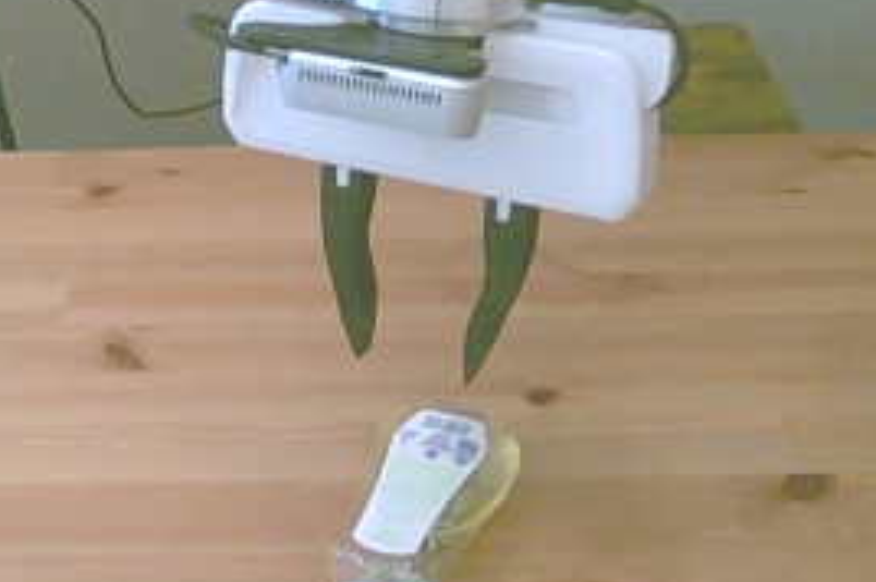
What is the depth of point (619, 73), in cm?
51.6
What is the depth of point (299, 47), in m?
0.577
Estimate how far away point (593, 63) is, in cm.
51.8
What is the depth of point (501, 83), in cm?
54.1
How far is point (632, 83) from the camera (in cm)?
52.0
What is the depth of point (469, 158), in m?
0.556
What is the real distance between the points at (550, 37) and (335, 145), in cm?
11.6
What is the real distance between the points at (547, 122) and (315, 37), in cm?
11.3
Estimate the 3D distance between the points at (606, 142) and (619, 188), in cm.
2.0
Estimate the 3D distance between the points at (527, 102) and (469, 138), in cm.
3.1
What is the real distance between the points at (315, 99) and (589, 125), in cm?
12.8
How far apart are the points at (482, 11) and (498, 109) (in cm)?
4.5
